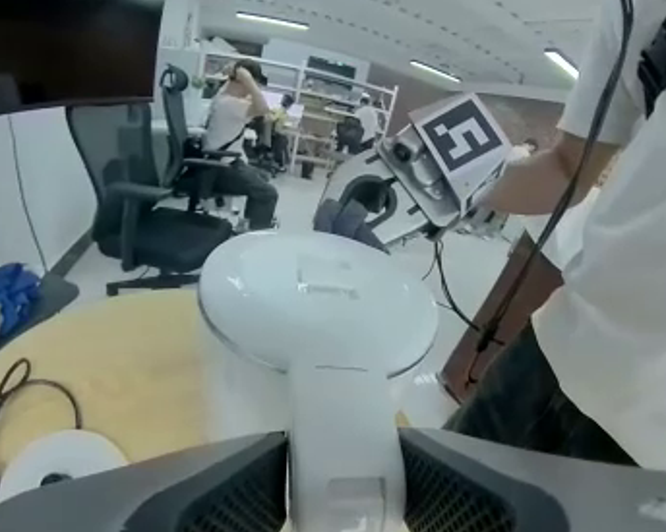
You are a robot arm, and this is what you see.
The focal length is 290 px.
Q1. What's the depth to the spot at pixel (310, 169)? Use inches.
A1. That's 168.2in.

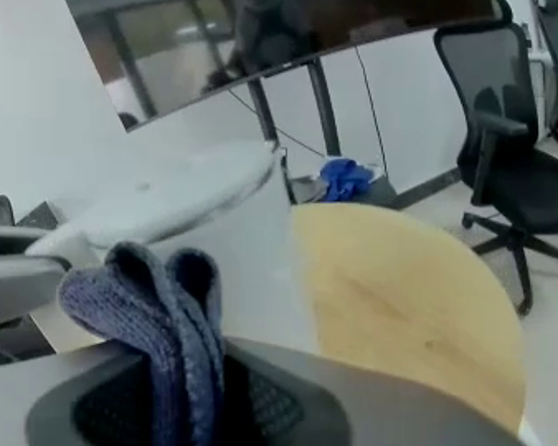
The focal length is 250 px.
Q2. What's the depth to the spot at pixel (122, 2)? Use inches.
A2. That's 19.5in.

